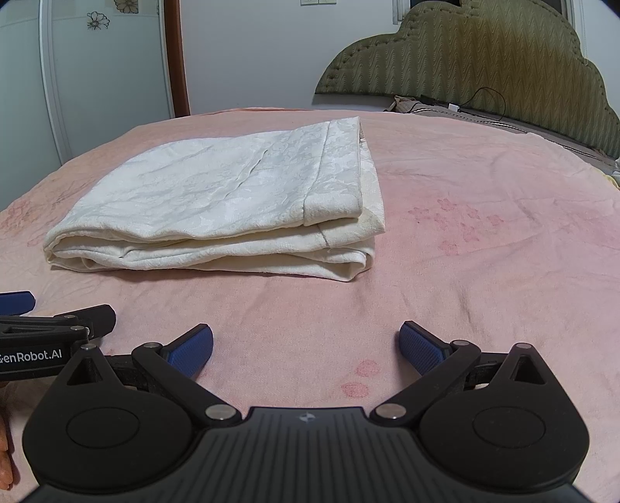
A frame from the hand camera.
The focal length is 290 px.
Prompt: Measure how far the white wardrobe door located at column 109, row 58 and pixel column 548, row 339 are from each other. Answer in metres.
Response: Straight line: 1.519 m.

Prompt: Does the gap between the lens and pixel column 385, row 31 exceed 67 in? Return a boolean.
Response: False

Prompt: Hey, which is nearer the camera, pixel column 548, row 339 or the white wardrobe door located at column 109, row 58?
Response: Pretty sure it's pixel column 548, row 339.

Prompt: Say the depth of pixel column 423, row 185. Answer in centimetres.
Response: 31.9 cm or so.

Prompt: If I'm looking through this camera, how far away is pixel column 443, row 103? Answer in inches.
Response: Pixel column 443, row 103 sits about 46.5 in away.

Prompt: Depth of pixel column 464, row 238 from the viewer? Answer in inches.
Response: About 9.1 in from the camera.

